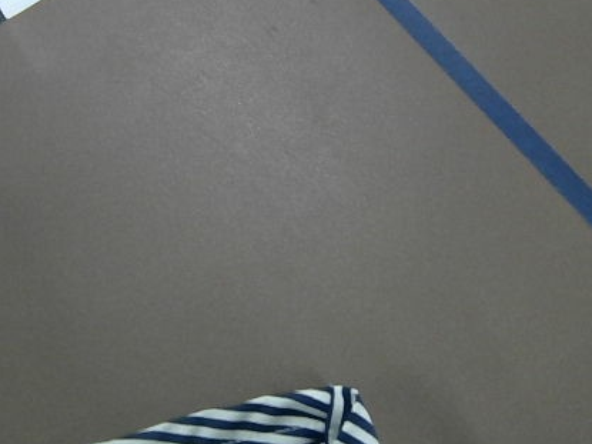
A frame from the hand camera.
Range to the spot at pixel (344, 106)?
The distance between the camera and the spot at pixel (344, 106) comes out to 26.1 cm.
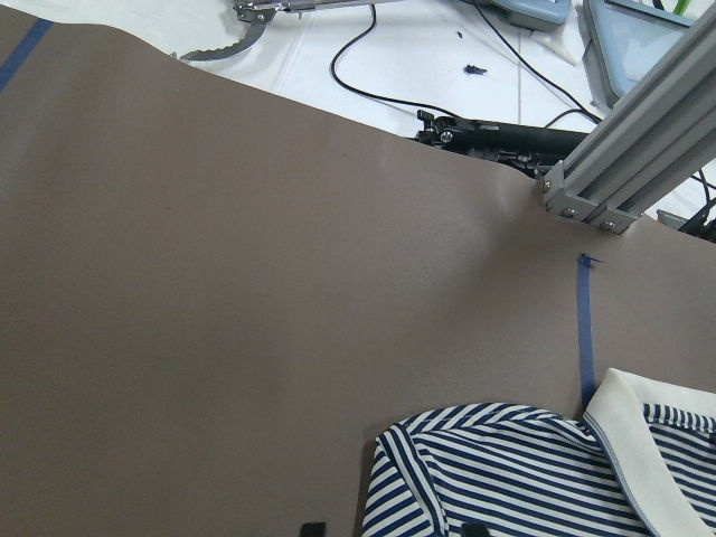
Range to the spot at pixel (486, 49)?
The distance between the camera and the spot at pixel (486, 49) comes out to 64.9 cm.
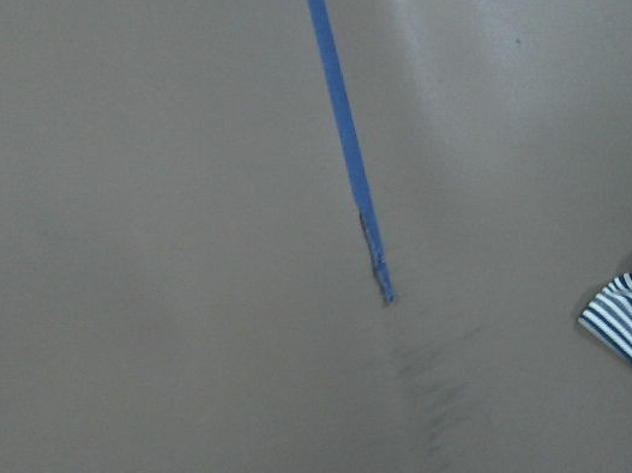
Range to the spot at pixel (95, 144)?
The distance between the camera and the spot at pixel (95, 144) comes out to 28.2 cm.
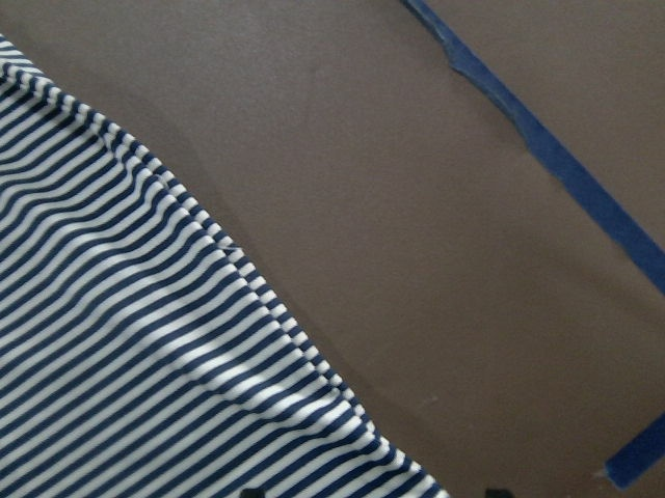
Range to the spot at pixel (36, 239)?
The distance between the camera and the spot at pixel (36, 239) comes out to 17.9 cm.
